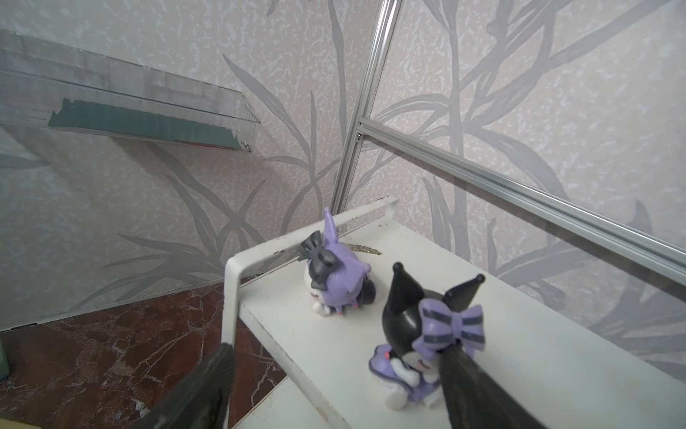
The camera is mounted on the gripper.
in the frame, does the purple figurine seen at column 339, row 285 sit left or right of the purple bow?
Left.
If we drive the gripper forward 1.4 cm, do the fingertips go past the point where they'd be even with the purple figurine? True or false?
False.
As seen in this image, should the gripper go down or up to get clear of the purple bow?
Down.
